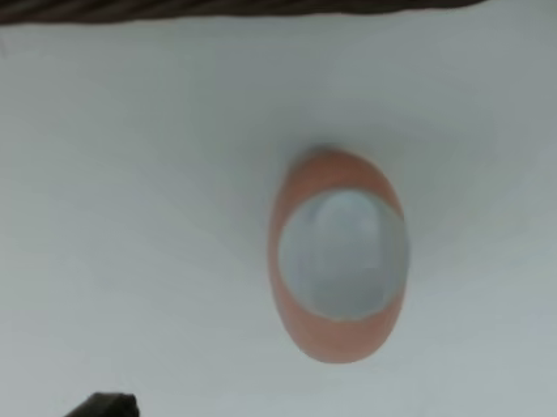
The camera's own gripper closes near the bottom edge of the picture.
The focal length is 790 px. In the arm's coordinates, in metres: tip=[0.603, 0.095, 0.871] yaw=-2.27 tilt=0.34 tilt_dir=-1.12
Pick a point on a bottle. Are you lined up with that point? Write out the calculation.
Bottle: at (337, 254)
Where the gripper would land: (371, 327)
Gap right in the picture ≈ -0.008 m
Gap up in the picture ≈ 0.017 m
Picture right, in the arm's axes = (cos(yaw), sin(yaw)) = (cos(-2.27), sin(-2.27)) = (-0.644, -0.765)
Picture up, in the arm's axes = (-sin(yaw), cos(yaw)) = (0.765, -0.644)
Move = gap right · picture right + gap up · picture up = -0.008 · (-0.644, -0.765) + 0.017 · (0.765, -0.644) = (0.018, -0.005) m
New position = tip + move = (0.603, 0.095) + (0.018, -0.005) = (0.621, 0.090) m
Distance to move = √(0.018² + (-0.005)²) = 0.019 m
Lined up (within 0.02 m)? 0.019 < 0.02, so yes
